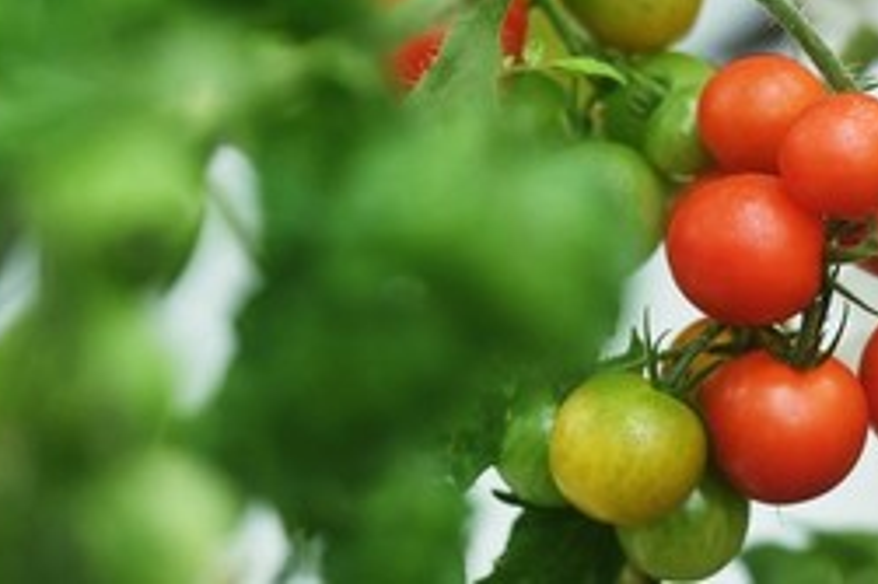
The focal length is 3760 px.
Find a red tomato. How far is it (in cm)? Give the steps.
Pixel: (785, 424)
Edge pixels: (701, 403), (865, 442)
Apparent span = √((865 − 701)² + (442 − 403)²) = 169 px
Real span ≈ 2.8 cm
Distance from the camera = focal length × real span ÷ apparent span = 3760 × 2.8 ÷ 169 = 62.3 cm
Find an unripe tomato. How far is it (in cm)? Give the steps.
Pixel: (624, 449)
Edge pixels: (554, 417), (697, 480)
Apparent span = √((697 − 554)² + (480 − 417)²) = 156 px
Real span ≈ 2.6 cm
Distance from the camera = focal length × real span ÷ apparent span = 3760 × 2.6 ÷ 156 = 62.7 cm
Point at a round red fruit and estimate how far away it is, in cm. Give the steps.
Pixel: (746, 250)
Edge pixels: (676, 204), (813, 295)
Apparent span = √((813 − 676)² + (295 − 204)²) = 164 px
Real span ≈ 2.7 cm
Distance from the camera = focal length × real span ÷ apparent span = 3760 × 2.7 ÷ 164 = 61.9 cm
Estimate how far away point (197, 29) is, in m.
0.41
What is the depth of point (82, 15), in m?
0.41
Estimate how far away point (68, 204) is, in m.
0.40
